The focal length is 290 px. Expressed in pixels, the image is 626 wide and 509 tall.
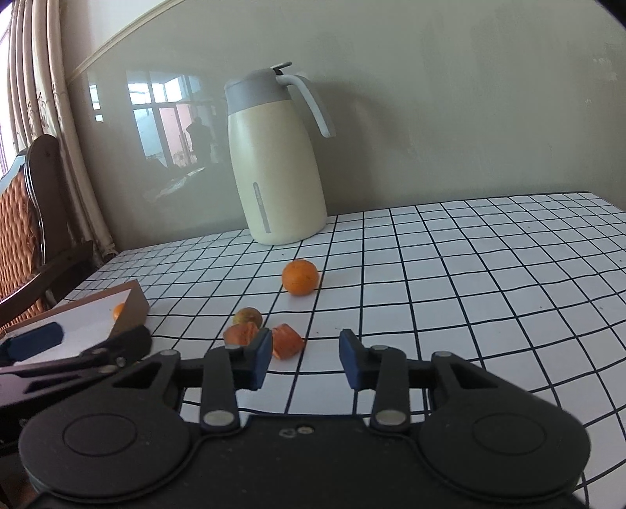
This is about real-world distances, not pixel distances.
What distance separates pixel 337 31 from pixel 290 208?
34.0cm

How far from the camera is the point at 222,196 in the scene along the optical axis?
580 millimetres

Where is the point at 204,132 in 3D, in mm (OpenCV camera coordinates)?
(-209, -269, 523)

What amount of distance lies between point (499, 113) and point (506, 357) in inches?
18.15

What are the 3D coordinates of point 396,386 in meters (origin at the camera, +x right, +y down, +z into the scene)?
(0.023, 0.032, 0.070)

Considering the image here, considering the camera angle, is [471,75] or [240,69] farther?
[240,69]

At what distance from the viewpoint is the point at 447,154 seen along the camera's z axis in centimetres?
45.6

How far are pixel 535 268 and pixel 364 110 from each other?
0.374 m

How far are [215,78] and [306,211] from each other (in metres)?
0.337

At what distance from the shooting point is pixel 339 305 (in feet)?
0.931

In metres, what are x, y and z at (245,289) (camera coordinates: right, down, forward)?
(-0.076, 0.029, 0.351)

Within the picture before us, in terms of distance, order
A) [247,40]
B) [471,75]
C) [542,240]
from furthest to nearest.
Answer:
1. [247,40]
2. [471,75]
3. [542,240]

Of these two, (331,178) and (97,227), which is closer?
(331,178)

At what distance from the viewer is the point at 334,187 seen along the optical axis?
1.734 ft

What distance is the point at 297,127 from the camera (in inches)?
15.45

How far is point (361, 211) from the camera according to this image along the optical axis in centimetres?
53.9

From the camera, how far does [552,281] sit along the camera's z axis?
0.716 ft

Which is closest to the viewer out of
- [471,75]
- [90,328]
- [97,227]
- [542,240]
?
[542,240]

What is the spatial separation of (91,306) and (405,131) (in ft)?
1.891

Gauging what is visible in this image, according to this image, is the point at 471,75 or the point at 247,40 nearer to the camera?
the point at 471,75

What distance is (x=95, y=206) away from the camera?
0.628 m

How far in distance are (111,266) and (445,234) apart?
679 mm

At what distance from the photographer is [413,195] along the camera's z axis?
0.505 m
